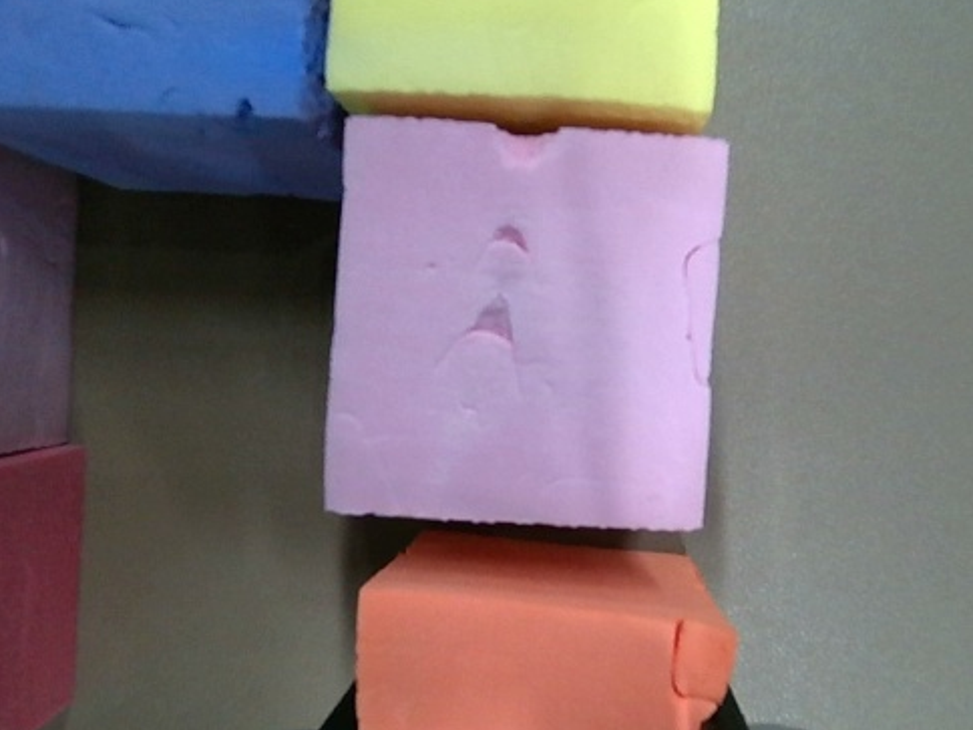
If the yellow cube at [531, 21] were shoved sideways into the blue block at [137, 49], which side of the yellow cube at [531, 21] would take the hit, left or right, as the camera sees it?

Left

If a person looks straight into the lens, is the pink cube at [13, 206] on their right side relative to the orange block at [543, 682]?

Yes

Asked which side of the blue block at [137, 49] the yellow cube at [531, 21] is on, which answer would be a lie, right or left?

Left

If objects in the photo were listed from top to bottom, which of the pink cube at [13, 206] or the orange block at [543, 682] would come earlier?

The pink cube

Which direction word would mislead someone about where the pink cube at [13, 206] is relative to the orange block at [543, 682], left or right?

Right

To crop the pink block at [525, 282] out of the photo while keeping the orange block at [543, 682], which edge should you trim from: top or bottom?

Top

